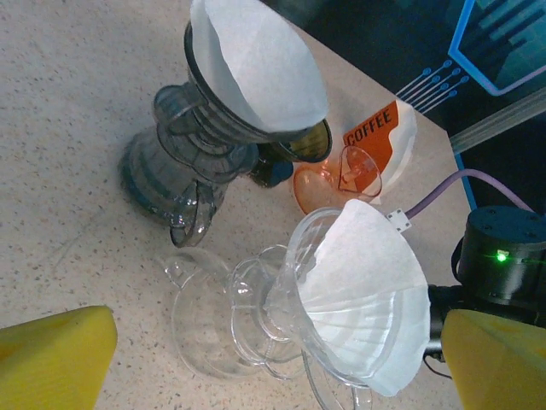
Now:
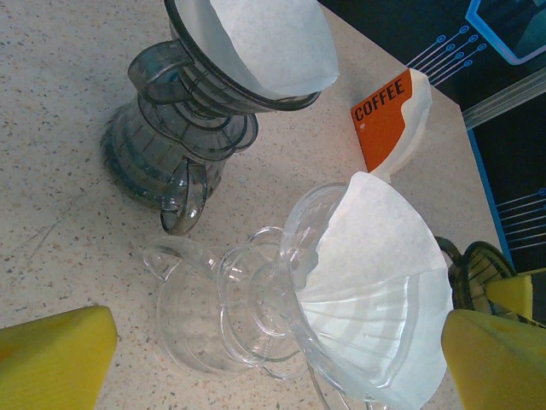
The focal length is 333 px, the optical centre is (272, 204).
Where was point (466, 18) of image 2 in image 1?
[448, 53]
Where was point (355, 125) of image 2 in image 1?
[347, 150]
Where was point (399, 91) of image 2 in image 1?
[387, 120]
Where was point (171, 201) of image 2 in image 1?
[180, 218]
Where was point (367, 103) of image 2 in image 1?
[358, 131]
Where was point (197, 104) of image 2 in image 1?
[207, 135]
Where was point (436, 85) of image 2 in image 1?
[424, 113]
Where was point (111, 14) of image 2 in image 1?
[128, 51]
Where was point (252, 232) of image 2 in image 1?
[254, 248]
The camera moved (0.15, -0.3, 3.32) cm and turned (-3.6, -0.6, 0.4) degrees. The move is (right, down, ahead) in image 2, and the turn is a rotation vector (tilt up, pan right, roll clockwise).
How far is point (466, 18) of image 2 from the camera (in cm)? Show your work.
Match in image 1: (448, 53)
Lens distortion: small
Without the rotation = (448, 53) rotated by (3.6, 0.6, -0.4) degrees = (457, 25)
Disparity in x = 457 − 466 = -9 px, too small to triangulate
Depth ≈ 64.9 cm
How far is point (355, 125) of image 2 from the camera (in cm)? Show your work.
Match in image 1: (347, 150)
Lens distortion: small
Without the rotation = (347, 150) rotated by (3.6, 0.6, -0.4) degrees = (351, 128)
Disparity in x = 351 − 355 = -4 px, too small to triangulate
Depth ≈ 53.5 cm
